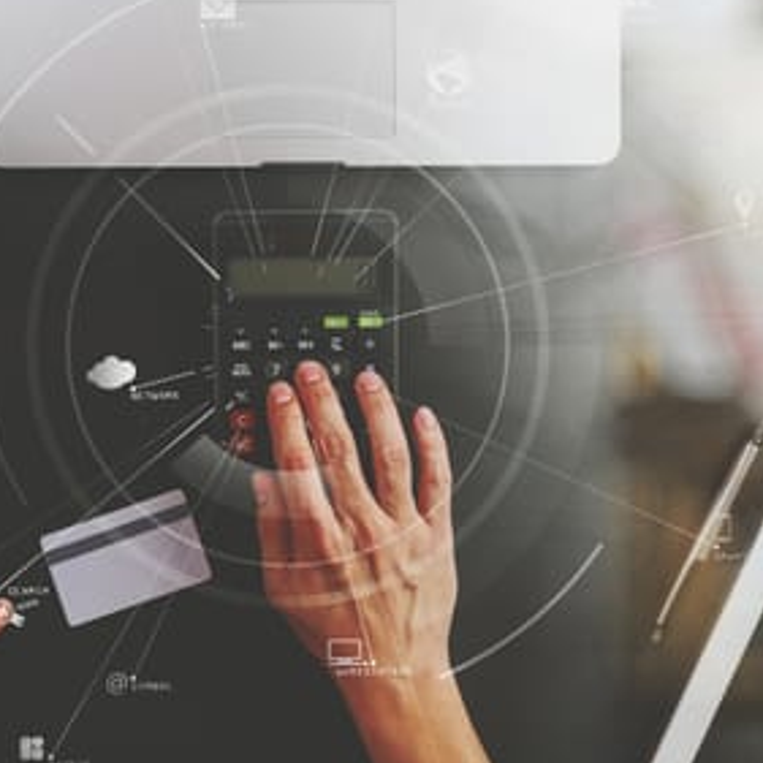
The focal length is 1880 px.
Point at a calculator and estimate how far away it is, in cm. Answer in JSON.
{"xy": [300, 310], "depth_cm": 103.7}
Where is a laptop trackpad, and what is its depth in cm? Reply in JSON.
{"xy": [305, 66], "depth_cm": 103.6}
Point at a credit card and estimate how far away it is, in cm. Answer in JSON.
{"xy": [126, 557], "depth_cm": 104.4}
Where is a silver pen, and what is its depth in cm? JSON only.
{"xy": [712, 525], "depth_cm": 104.4}
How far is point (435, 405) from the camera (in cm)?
105.3
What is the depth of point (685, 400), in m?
1.056
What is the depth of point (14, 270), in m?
1.053
